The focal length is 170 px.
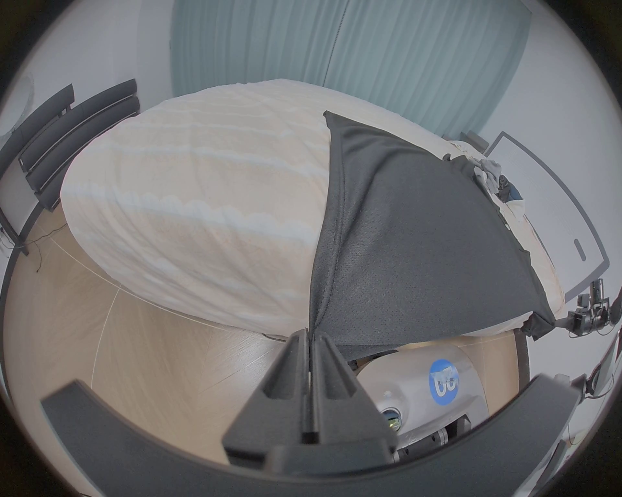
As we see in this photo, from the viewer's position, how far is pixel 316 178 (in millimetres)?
163

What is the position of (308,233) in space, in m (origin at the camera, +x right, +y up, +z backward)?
(-0.002, 0.012, -0.136)

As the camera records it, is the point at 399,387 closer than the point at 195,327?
Yes

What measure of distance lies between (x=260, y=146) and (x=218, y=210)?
0.10 meters

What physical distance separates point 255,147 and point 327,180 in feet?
0.31

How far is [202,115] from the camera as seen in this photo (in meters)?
0.21

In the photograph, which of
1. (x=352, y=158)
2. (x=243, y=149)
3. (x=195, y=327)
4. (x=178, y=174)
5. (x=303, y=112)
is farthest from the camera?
(x=195, y=327)

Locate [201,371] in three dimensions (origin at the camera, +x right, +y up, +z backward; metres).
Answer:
(-0.298, -0.338, -0.345)

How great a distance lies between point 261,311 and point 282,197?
15.0cm

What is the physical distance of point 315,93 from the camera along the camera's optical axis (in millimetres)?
553

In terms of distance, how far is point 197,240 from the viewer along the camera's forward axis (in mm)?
131

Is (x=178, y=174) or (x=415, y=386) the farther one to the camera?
(x=415, y=386)

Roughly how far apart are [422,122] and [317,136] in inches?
70.75

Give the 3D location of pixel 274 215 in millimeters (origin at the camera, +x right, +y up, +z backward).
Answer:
(-29, 27, -134)

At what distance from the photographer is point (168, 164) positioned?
0.13m

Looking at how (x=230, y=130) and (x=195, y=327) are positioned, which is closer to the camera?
(x=230, y=130)

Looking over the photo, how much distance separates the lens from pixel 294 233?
0.13 meters

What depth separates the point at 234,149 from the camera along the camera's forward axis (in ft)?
0.54

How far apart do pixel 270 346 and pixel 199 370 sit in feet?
0.72

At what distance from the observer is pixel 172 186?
12.4cm

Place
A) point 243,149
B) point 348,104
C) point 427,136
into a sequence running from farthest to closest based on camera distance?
point 427,136, point 348,104, point 243,149

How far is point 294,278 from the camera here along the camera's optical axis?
0.15 m

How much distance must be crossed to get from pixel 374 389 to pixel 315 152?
36.6 centimetres
